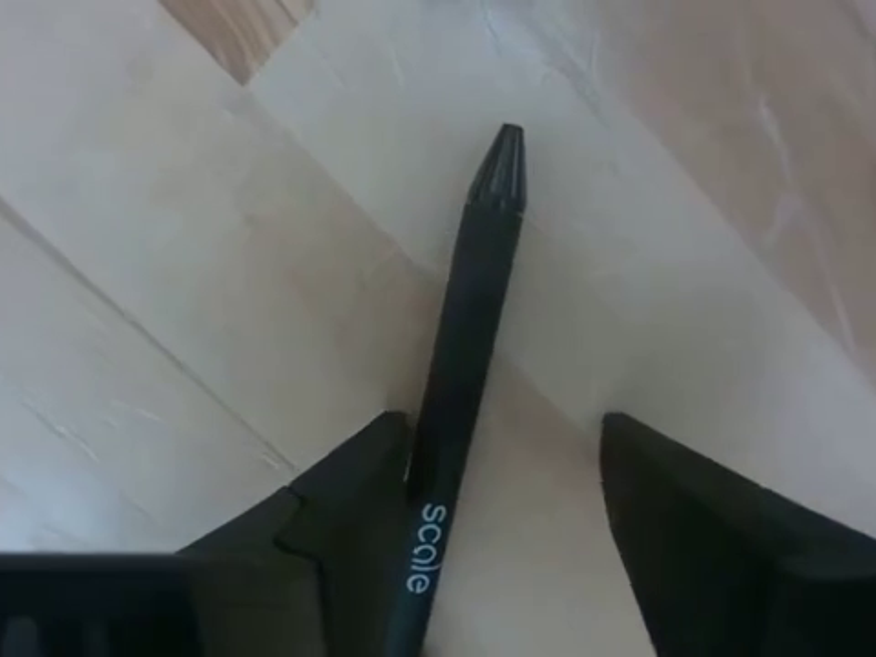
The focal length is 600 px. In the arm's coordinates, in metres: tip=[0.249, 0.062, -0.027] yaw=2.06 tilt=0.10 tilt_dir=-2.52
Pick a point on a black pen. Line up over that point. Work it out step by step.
Black pen: at (464, 347)
Where the gripper would land: (507, 433)
Offset right in the image ≈ -0.009 m
Offset up in the image ≈ 0.022 m
Image right, in the arm's axes = (cos(yaw), sin(yaw)) = (cos(2.06), sin(2.06)) = (-0.470, 0.883)
Image up, in the arm's axes = (-sin(yaw), cos(yaw)) = (-0.883, -0.470)
Move = offset right × image right + offset up × image up = -0.009 × (-0.470, 0.883) + 0.022 × (-0.883, -0.470) = (-0.015, -0.018) m
Target = tip + move = (0.249, 0.062) + (-0.015, -0.018) = (0.234, 0.044) m
Length of the move = √((-0.015)² + (-0.018)²) = 0.023 m
Lined up already (within 0.02 m)? 0.023 ≥ 0.02, so no
